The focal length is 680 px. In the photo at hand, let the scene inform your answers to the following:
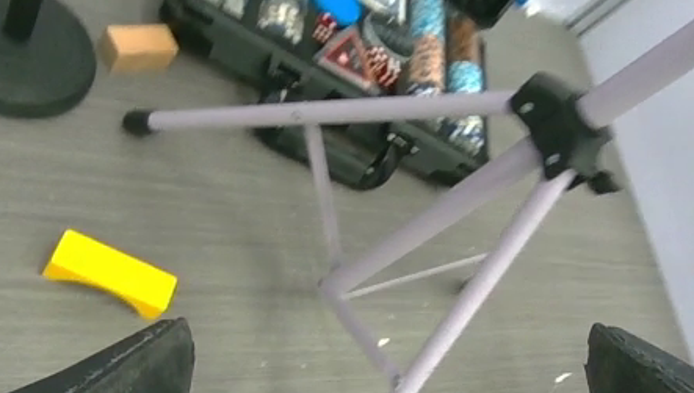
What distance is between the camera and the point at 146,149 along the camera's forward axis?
528 millimetres

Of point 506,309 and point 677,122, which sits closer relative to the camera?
point 506,309

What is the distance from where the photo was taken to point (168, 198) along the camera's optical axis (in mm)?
518

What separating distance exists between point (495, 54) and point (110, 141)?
21.79 inches

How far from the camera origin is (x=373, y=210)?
63.5cm

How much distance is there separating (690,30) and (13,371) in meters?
0.405

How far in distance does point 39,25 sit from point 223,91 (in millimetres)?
148

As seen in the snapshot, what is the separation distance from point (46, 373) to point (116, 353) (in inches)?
13.20

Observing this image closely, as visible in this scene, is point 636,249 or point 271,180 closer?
point 271,180

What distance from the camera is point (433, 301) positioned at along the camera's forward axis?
62.3 cm

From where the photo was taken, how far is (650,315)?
0.836m

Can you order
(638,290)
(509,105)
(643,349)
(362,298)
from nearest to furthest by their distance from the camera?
(643,349) < (509,105) < (362,298) < (638,290)

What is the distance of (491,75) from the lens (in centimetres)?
86.5

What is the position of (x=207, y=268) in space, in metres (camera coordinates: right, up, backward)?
(-0.102, -0.054, -0.508)

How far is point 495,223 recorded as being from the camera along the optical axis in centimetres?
73.6

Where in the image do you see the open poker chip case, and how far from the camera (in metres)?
[362,16], 0.658 metres

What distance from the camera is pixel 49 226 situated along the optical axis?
0.458 metres

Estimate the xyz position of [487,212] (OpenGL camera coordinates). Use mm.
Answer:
(155, -18, -734)
